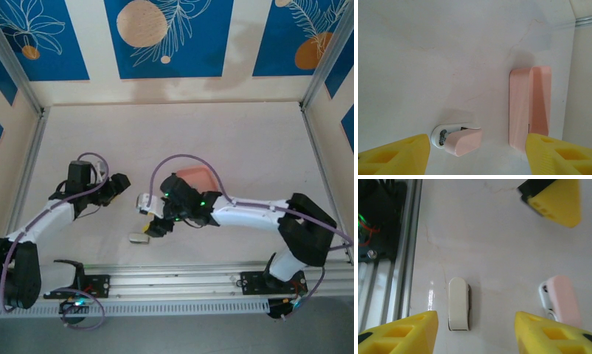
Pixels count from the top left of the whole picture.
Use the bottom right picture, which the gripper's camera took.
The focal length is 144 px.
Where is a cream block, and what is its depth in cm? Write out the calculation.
Location: (458, 303)
Edges: (459, 277), (459, 330)
Size in the image = 330 − 277 = 53 px
True size ≈ 6.6 cm
Distance = focal length × true size / size in the image = 144 × 6.6 / 53 = 17.9 cm
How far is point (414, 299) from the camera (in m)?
0.214
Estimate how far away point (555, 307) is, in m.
0.164
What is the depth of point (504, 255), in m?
0.232
